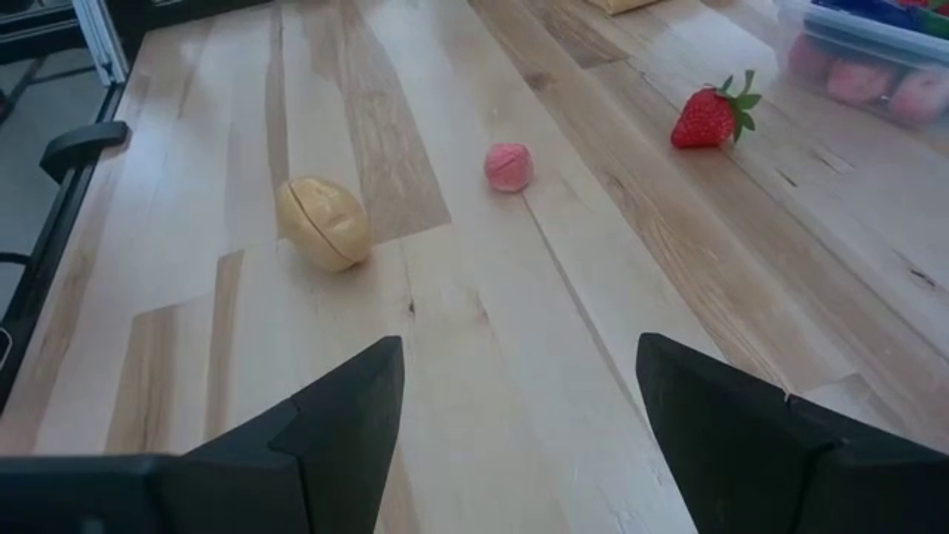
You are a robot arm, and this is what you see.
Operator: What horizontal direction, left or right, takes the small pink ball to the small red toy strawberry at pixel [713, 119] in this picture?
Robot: Right.
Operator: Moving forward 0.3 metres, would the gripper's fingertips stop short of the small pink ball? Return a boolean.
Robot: False
